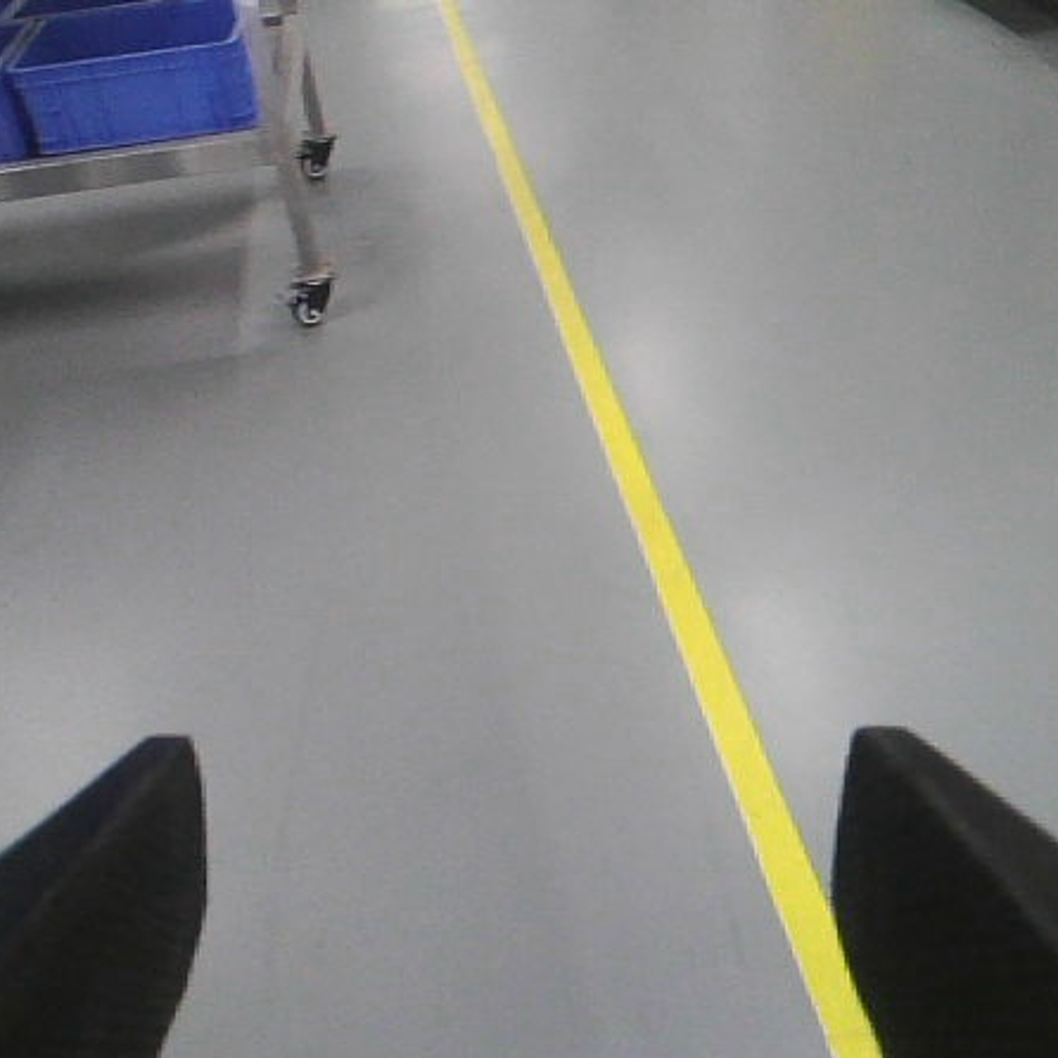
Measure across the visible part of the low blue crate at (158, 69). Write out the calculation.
True size ≈ 40.6 cm
Edges: (17, 90), (247, 57)
Apparent size = √((247 − 17)² + (90 − 57)²) = 232 px
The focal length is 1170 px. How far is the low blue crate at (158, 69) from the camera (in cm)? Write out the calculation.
Depth = focal length × true size ÷ apparent size = 1170 × 40.6 ÷ 232 = 204.8 cm
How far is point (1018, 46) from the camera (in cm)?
313.2
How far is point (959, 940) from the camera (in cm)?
9.4
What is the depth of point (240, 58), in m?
2.06
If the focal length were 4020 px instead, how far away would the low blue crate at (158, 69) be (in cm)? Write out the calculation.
Depth = focal length × true size ÷ apparent size = 4020 × 40.6 ÷ 232 = 703.5 cm
